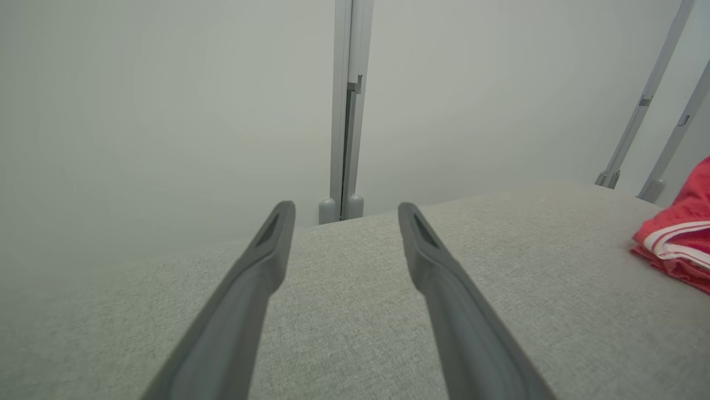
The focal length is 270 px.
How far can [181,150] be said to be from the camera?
0.456 meters

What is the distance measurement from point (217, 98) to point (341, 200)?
12.89 inches

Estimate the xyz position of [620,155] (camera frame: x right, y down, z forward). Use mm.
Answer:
(964, -138, 935)

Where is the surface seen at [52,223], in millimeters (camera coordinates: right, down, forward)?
(-502, 49, 428)

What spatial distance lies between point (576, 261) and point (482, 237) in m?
0.087

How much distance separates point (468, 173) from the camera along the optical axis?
73.6cm

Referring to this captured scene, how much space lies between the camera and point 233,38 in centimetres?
41.3

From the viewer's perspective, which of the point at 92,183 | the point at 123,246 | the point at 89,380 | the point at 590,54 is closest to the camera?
the point at 89,380

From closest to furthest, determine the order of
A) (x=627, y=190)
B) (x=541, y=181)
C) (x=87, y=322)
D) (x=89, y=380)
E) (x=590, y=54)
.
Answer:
(x=89, y=380), (x=87, y=322), (x=590, y=54), (x=541, y=181), (x=627, y=190)

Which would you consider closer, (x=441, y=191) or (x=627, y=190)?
(x=441, y=191)

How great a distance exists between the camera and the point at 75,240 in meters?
0.452

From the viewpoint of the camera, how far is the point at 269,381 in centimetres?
15.2

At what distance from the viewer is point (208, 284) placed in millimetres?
224

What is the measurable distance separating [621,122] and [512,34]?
657 mm

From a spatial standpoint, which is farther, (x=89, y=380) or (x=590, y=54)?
(x=590, y=54)

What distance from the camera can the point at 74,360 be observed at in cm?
15.7

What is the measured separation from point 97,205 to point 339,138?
0.440m

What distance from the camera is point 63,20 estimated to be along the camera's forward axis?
0.331 metres

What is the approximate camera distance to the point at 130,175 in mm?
443

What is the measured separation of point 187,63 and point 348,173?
1.148 ft

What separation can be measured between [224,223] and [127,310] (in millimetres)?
358

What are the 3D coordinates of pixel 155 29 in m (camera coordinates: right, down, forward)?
(-0.283, -0.235, 0.373)
